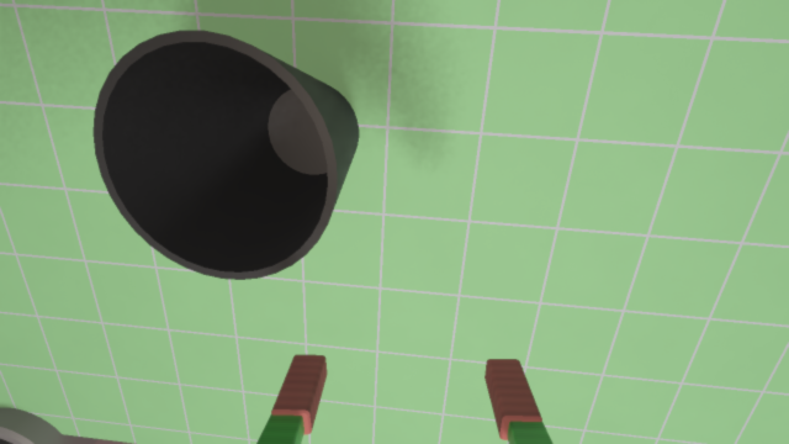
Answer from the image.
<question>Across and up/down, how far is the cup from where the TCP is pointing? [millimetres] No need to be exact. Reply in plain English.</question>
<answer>Lining up the fingers on the cup means moving them 88 mm to the left and 48 mm up.</answer>
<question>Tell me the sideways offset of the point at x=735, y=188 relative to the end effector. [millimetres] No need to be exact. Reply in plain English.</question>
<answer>Measured left/right from the fingertips, the point at x=735, y=188 sits 184 mm to the right.</answer>
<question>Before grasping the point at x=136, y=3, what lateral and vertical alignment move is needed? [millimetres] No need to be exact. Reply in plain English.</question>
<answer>Lining the jaws up with the point at x=136, y=3 requires a translation of 148 mm to the left and 119 mm up.</answer>
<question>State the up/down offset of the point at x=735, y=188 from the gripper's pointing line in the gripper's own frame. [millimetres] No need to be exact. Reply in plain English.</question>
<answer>In the wrist view, the vertical jog that puts the tool tip in line with the point at x=735, y=188 is 24 mm up.</answer>
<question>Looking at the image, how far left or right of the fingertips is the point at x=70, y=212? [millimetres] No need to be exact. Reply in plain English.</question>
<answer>With respect to the gripper tips, the lateral displacement of the point at x=70, y=212 is 228 mm to the left.</answer>
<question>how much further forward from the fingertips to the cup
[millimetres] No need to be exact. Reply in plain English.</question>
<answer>To be level with the cup, the gripper must still advance 84 mm.</answer>
